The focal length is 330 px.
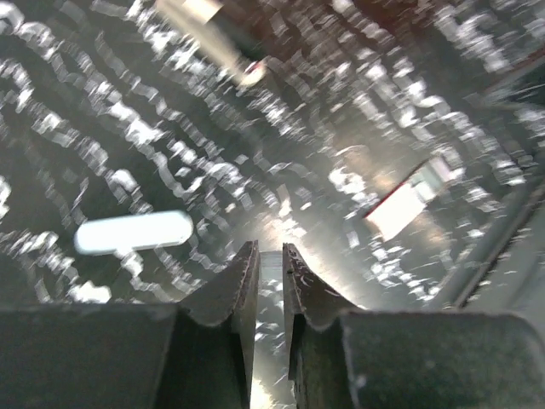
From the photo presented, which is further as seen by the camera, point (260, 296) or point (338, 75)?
point (338, 75)

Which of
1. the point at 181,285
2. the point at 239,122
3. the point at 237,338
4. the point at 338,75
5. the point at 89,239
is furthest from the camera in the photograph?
the point at 338,75

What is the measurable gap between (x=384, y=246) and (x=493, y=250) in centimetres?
16.1

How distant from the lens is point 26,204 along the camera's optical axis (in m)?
0.346

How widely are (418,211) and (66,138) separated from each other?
0.422 metres

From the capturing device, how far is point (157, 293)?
1.174ft

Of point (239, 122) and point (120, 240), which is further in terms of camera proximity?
point (239, 122)

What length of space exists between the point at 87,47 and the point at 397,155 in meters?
0.398

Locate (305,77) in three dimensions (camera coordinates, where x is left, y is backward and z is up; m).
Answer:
(-0.040, -0.423, 0.166)

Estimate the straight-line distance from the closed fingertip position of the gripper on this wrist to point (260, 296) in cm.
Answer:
24.2

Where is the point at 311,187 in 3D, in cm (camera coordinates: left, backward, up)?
(-4.6, -40.5, 2.5)

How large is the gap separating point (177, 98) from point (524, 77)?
12.99 inches

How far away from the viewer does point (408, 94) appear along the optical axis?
44.8cm

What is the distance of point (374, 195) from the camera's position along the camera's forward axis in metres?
0.420

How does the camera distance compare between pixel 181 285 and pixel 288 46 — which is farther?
pixel 288 46

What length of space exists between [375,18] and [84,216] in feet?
1.475

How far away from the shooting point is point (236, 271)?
105mm

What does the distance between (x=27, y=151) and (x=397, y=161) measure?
43.2cm

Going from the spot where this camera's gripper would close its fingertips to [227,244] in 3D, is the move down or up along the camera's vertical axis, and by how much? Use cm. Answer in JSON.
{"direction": "down", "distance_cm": 2.3}

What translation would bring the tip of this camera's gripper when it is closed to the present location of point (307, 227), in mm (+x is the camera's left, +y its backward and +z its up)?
(-43, -249, -4)

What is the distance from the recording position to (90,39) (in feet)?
1.246

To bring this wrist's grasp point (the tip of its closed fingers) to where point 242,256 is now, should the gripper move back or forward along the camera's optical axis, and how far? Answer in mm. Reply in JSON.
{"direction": "back", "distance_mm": 25}

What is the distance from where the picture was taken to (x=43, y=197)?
13.75 inches

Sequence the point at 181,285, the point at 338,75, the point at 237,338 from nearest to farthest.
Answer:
1. the point at 237,338
2. the point at 181,285
3. the point at 338,75

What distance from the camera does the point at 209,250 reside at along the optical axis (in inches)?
14.73

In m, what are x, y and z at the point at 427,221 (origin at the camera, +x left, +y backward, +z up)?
(-0.200, -0.429, -0.017)

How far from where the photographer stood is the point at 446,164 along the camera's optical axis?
0.445m
